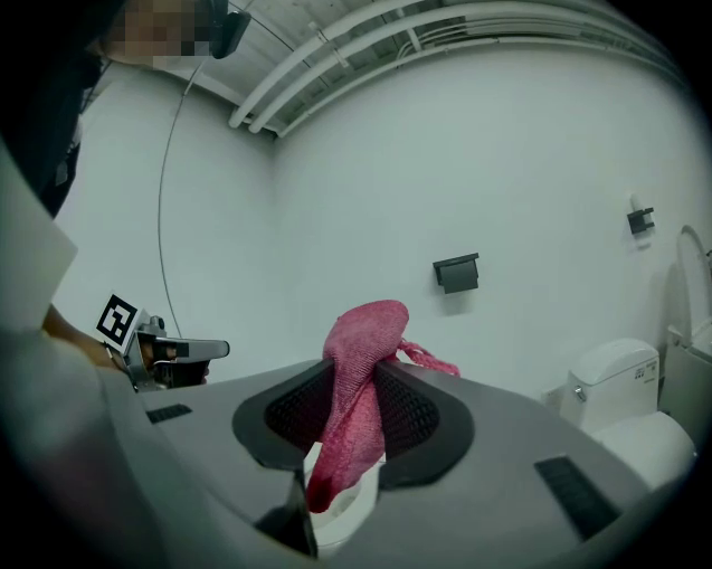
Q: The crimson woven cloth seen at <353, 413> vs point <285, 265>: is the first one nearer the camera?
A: Yes.
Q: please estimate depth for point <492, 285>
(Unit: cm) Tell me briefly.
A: Point <492, 285> has a depth from the camera of 58.3 cm.
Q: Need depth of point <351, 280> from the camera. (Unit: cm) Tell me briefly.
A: Point <351, 280> appears at a camera distance of 90.5 cm.
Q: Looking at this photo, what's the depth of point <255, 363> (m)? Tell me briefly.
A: The range from the camera to point <255, 363> is 0.899 m.
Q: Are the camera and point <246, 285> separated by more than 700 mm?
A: Yes.
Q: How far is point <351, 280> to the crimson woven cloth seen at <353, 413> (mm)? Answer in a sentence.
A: The direct distance between point <351, 280> and the crimson woven cloth seen at <353, 413> works out to 815 mm.
